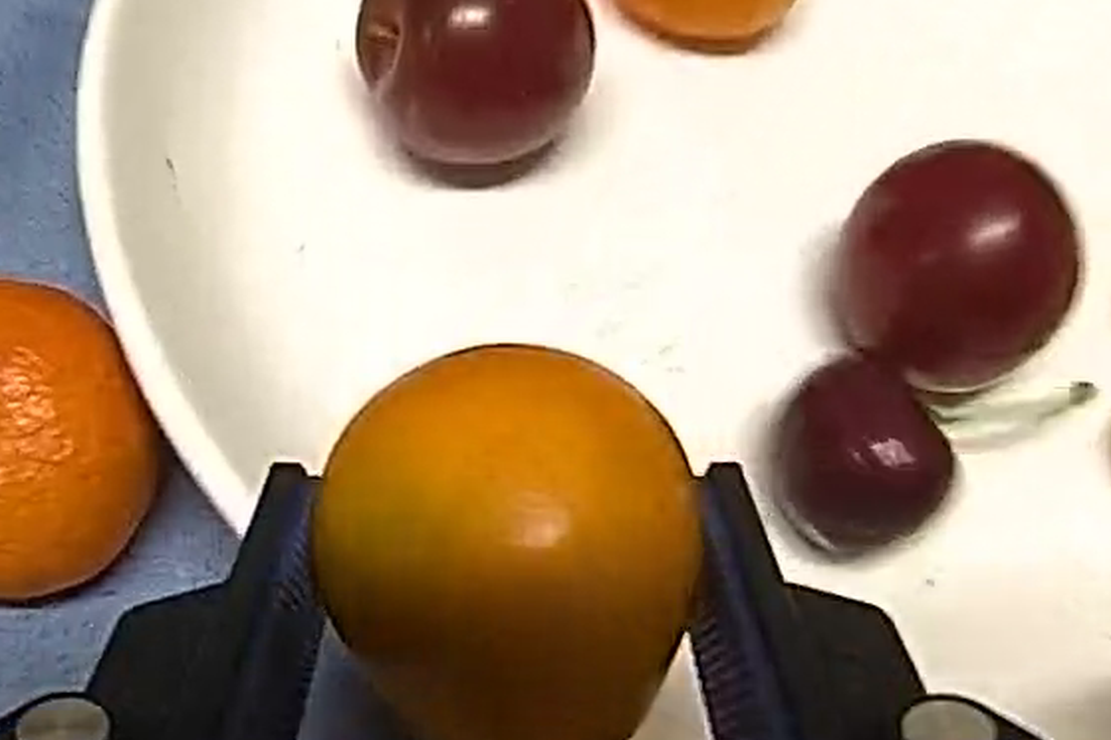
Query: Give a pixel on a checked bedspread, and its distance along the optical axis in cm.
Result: I'd need a view that shows the checked bedspread, and this one doesn't.
Query: Before I do anything, I need to know how wide the tangerine seen at (x=506, y=556) is. Reply in plain English.
Result: The physical width of the tangerine seen at (x=506, y=556) comes out to 3.6 cm.
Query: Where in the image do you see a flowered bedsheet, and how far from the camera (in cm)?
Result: I'd need a view that shows the flowered bedsheet, and this one doesn't.
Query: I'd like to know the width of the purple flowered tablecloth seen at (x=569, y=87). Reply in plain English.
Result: The camera can't see the purple flowered tablecloth from here.
